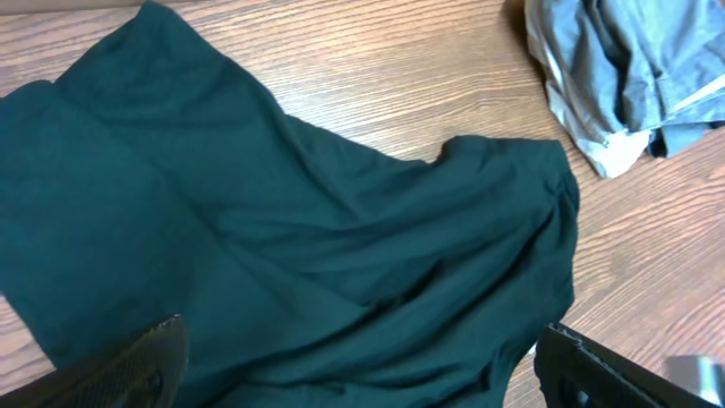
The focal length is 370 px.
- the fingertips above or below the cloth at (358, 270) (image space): below
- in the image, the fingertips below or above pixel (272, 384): above
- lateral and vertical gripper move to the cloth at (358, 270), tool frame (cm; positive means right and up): (-1, -15)
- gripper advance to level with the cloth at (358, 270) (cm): 23
